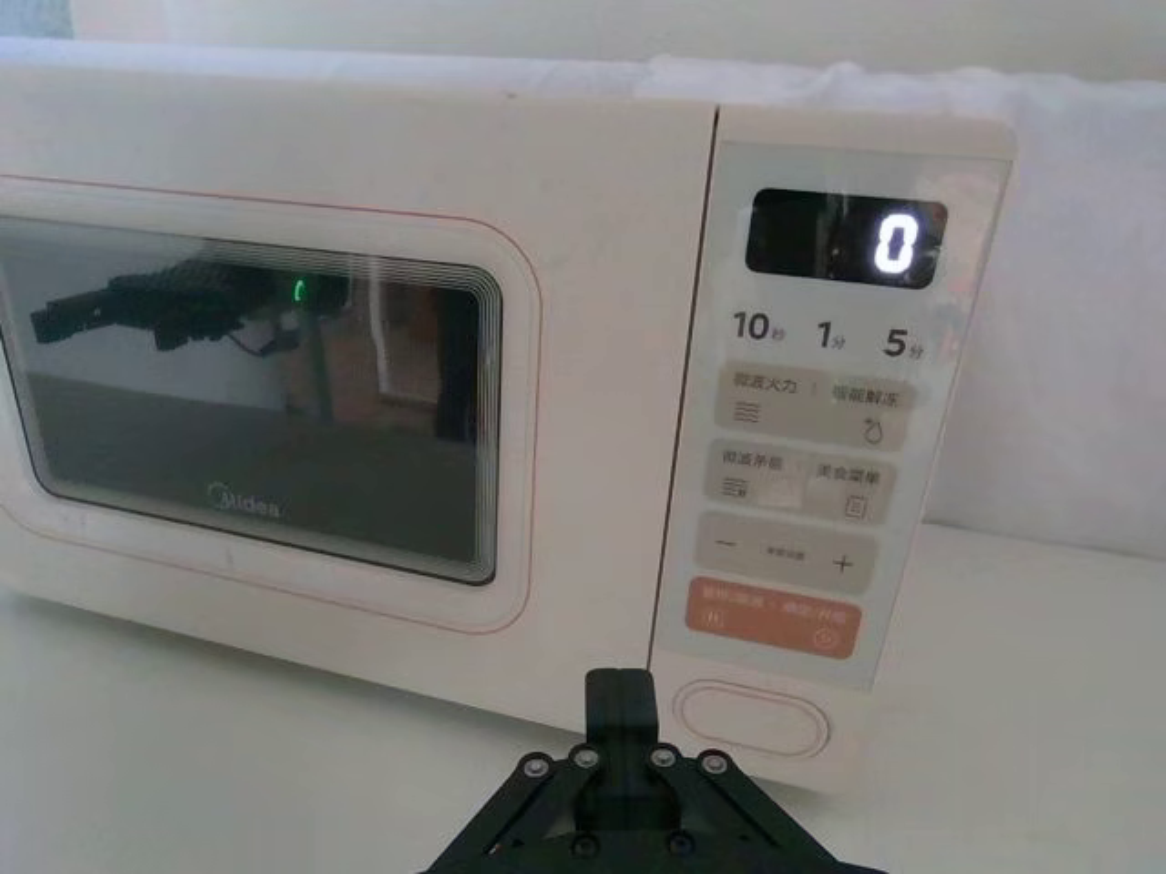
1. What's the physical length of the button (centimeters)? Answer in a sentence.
It measures roughly 5.9cm.
